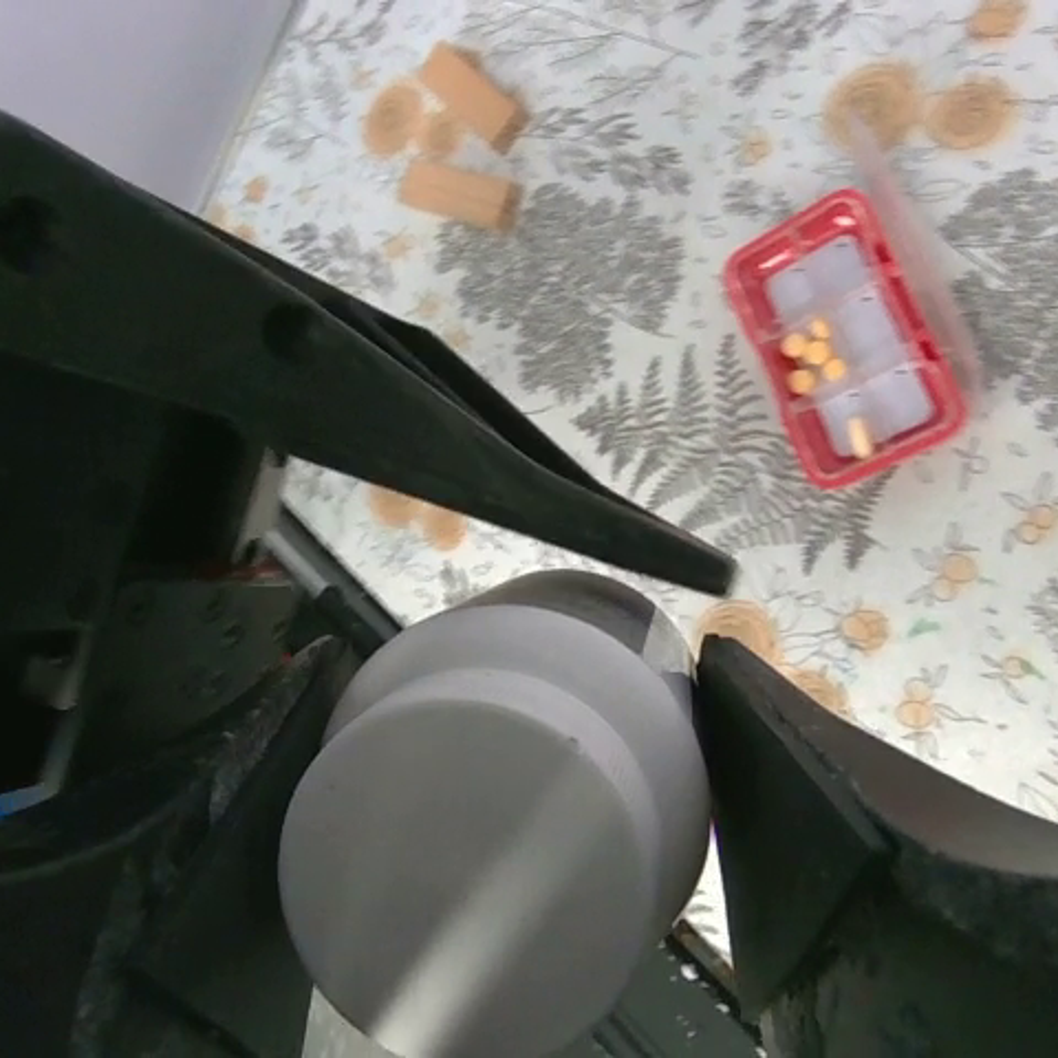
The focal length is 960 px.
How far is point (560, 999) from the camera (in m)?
0.092
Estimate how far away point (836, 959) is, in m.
0.079
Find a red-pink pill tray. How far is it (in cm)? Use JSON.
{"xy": [847, 336], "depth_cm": 39.9}
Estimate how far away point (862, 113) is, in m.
0.406
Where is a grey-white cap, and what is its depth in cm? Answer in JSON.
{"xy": [490, 849], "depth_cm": 9.3}
